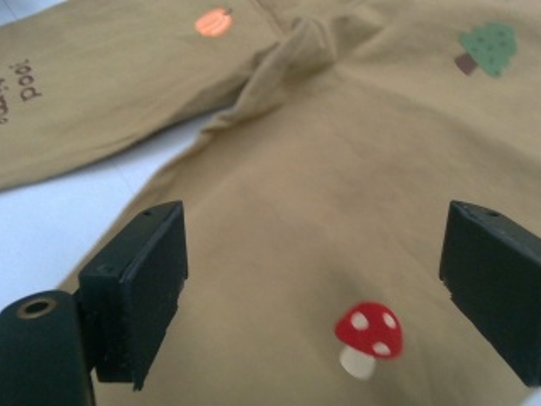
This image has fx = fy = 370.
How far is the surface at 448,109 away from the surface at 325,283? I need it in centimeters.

11.2 centimetres

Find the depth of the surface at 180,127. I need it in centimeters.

19.8 centimetres

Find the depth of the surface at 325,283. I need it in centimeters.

14.5 centimetres

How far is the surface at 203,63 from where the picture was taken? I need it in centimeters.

22.0 centimetres

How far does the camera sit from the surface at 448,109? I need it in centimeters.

18.4 centimetres

